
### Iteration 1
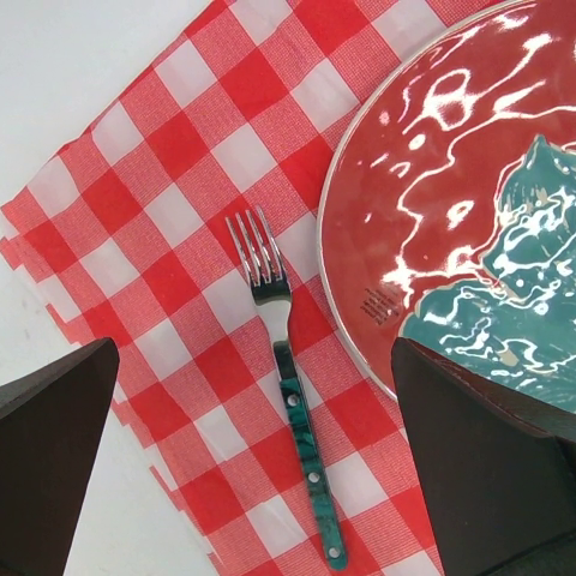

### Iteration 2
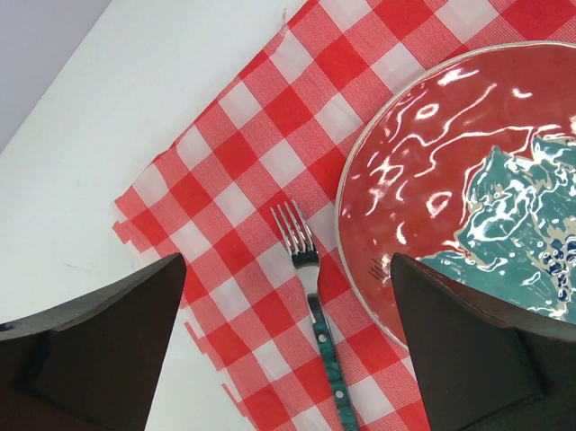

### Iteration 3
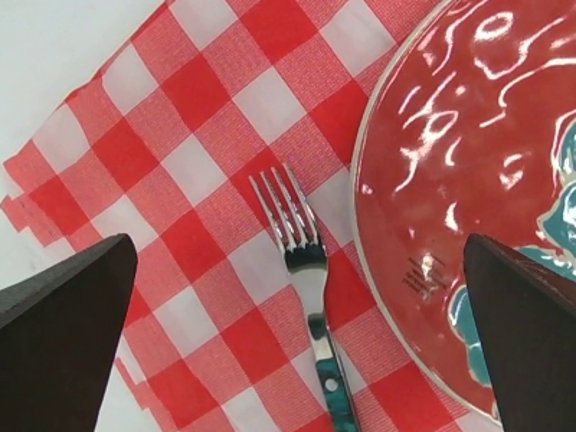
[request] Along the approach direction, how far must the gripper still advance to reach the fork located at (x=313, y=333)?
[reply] 41 mm
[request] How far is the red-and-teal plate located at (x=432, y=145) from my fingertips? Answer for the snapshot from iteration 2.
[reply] 156 mm
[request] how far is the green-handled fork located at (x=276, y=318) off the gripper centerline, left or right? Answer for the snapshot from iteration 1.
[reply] 13 mm right
